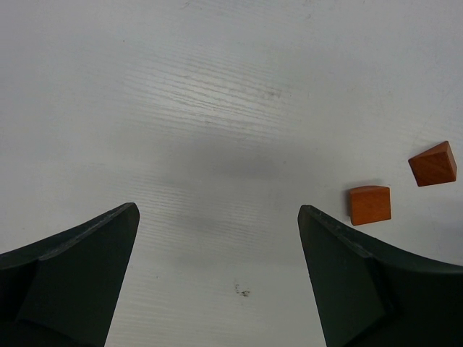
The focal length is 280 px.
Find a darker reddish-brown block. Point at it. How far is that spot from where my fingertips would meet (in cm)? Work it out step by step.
Where the fingertips would meet: at (218, 210), depth ≈ 14.9 cm
Darker reddish-brown block: at (432, 166), depth ≈ 24.8 cm
Ahead = object depth - fingertip depth = 24.8 - 14.9 = 9.9 cm
Right of the fingertips ≈ 18.7 cm
Down from the fingertips ≈ -2.7 cm
Distance = √(ahead² + right² + down²) = √(9.9² + 18.7² + (-2.7)²) = 21.3 cm
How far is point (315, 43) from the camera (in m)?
0.23
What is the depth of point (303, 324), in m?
0.28
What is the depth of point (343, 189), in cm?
25.8
